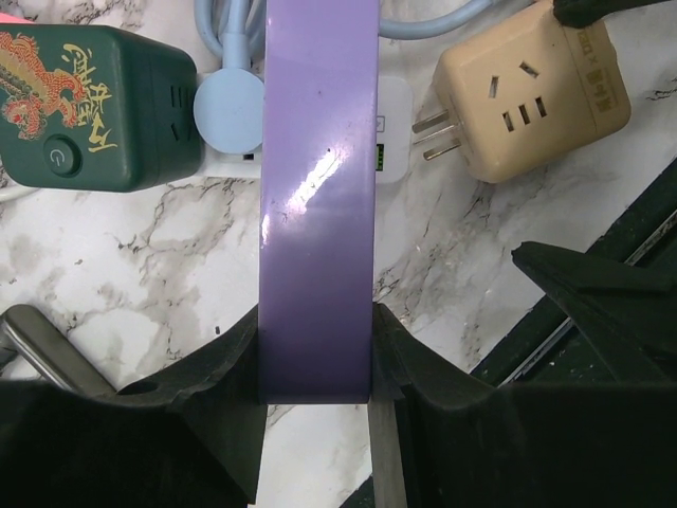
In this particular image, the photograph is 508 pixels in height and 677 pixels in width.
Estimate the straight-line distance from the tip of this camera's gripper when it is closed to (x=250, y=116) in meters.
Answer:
0.09

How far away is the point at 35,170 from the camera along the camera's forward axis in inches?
6.07

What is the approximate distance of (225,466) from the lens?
0.08 metres

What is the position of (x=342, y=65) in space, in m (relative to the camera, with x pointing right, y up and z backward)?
(0.000, 0.052, -0.110)

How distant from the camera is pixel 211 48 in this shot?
21.2cm

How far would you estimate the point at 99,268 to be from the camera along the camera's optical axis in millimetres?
264

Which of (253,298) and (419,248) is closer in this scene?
(419,248)

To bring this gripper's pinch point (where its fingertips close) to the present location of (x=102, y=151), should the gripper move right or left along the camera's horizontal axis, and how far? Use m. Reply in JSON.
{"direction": "left", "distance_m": 0.080}

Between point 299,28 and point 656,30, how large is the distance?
0.18 m

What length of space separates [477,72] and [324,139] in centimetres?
8.2

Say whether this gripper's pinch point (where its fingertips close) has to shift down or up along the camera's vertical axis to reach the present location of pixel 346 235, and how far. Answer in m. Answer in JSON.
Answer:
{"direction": "up", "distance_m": 0.025}

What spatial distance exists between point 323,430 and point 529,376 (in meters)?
0.14

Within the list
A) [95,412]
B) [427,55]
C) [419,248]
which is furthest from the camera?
[419,248]

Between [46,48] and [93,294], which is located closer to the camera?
[46,48]

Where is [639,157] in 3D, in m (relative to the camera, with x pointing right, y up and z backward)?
(0.151, 0.052, -0.208)

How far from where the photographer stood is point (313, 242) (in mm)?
113

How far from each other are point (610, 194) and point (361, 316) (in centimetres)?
17.5

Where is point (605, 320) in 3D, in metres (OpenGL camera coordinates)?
(0.077, -0.018, -0.119)

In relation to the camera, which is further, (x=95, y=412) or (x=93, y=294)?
(x=93, y=294)

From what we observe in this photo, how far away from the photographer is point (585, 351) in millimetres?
240

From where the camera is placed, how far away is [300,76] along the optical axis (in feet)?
0.36

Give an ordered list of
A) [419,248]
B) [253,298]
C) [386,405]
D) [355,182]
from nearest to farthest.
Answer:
[386,405]
[355,182]
[419,248]
[253,298]

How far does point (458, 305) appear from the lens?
0.24 meters

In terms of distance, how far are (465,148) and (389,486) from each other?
0.14 meters

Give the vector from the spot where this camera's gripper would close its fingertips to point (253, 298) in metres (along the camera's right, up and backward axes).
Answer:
(-0.048, -0.006, -0.107)

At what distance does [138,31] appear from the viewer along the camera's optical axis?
223 millimetres
